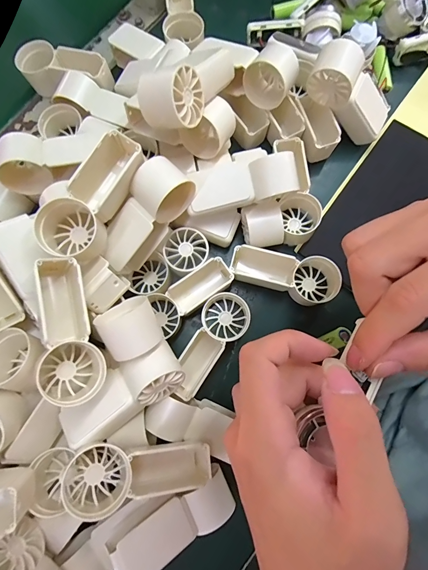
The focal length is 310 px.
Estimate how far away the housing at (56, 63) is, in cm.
31.9
